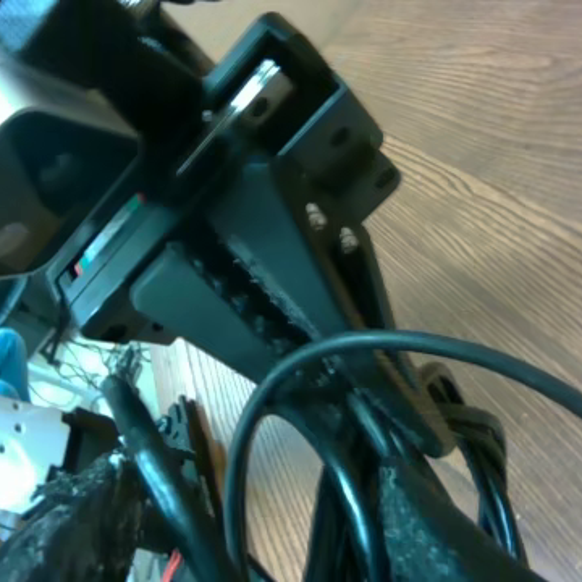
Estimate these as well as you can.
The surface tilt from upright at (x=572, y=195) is 90 degrees.
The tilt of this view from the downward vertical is 57 degrees.
